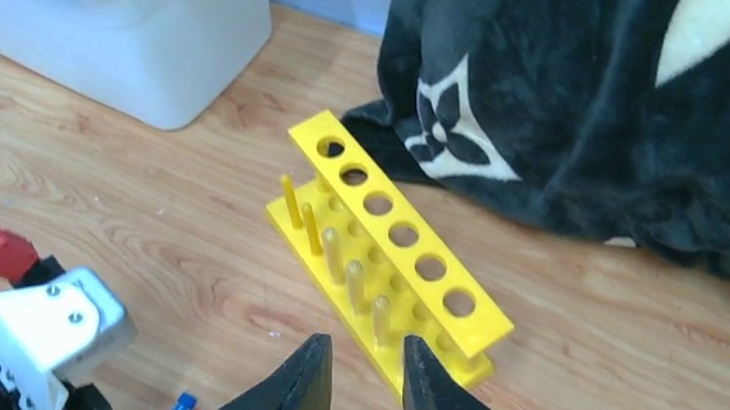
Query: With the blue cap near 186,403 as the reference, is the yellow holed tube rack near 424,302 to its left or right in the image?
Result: right
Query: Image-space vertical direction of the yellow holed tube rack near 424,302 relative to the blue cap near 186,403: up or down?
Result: up
